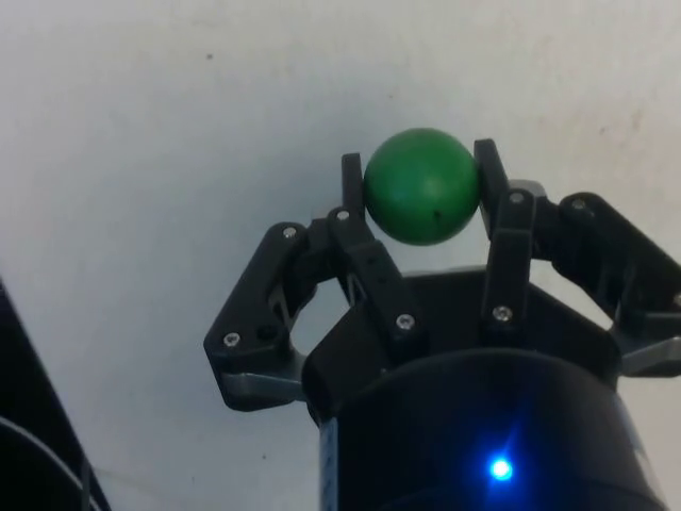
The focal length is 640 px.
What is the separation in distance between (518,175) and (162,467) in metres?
0.380

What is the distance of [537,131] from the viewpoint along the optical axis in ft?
1.140

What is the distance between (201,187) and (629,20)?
0.246 metres

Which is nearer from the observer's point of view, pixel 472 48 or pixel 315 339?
pixel 472 48

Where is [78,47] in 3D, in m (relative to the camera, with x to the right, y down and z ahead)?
(-0.142, -0.118, 0.350)

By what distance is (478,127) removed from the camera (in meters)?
0.350

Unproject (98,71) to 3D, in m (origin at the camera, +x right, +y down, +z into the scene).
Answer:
(-0.133, -0.107, 0.357)

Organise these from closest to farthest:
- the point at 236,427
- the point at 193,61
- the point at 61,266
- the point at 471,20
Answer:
the point at 471,20 < the point at 193,61 < the point at 61,266 < the point at 236,427

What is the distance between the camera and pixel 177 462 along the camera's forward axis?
0.541 meters

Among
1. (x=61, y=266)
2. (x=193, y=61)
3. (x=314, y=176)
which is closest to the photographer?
(x=193, y=61)

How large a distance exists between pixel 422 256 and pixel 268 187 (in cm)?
10.3

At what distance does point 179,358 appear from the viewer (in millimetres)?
474

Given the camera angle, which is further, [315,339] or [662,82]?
[315,339]

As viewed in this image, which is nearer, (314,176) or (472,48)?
(472,48)

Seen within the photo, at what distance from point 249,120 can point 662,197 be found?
233mm

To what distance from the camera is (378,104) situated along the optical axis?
350 mm

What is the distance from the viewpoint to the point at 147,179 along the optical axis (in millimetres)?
392

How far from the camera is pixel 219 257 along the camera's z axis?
419 mm

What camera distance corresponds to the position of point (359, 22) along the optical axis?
1.073 ft

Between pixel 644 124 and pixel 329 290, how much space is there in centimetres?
20.6

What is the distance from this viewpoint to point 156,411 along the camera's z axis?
1.669ft

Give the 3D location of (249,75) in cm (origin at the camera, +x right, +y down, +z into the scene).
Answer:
(-5.0, -10.3, 34.9)
